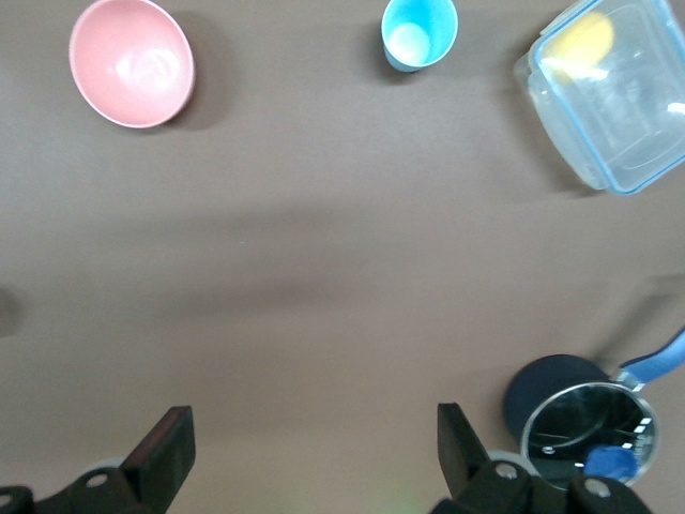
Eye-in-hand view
Operator: Estimate the camera's range to the spot at pixel column 194, row 146.
Robot: The camera is 520 mm from the spot at pixel column 194, row 146.
Operator: Estimate the camera's range to the spot at pixel column 422, row 241.
Robot: The camera is 546 mm from the spot at pixel column 422, row 241.
Operator: Estimate the camera's range to the spot at pixel column 336, row 185.
Robot: The camera is 529 mm from the spot at pixel column 336, row 185.
